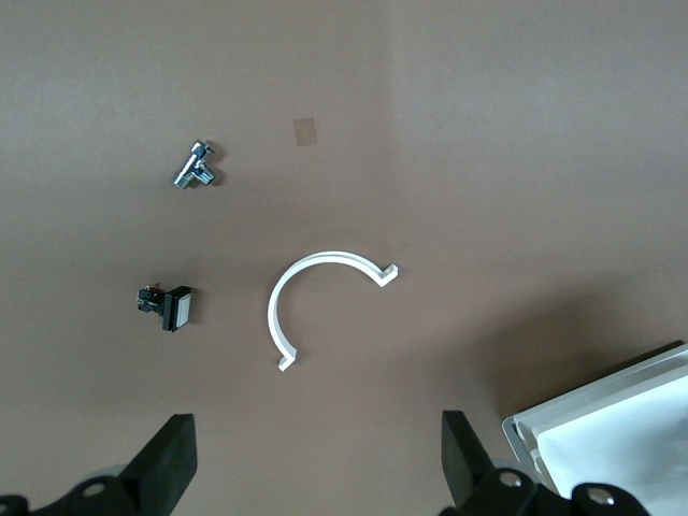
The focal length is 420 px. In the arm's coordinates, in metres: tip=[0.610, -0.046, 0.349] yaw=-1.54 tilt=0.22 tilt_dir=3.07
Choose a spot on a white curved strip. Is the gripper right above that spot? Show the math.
White curved strip: at (381, 276)
Going straight down, the gripper lands at: (344, 224)
Error right in the image: about 0.043 m
Error up in the image: about -0.060 m
Image right, in the arm's axes = (cos(yaw), sin(yaw)) = (cos(-1.54), sin(-1.54)) = (0.031, -1.000)
Image up, in the arm's axes = (-sin(yaw), cos(yaw)) = (1.000, 0.031)
Move = error right * image right + error up * image up = 0.043 * (0.031, -1.000) + (-0.060) * (1.000, 0.031) = (-0.059, -0.045) m
New position = tip + move = (0.610, -0.046) + (-0.059, -0.045) = (0.551, -0.091) m
Length of the move = sqrt((-0.059)^2 + (-0.045)^2) = 0.074 m
Lined up (within 0.02 m)? 0.074 >= 0.02, so no
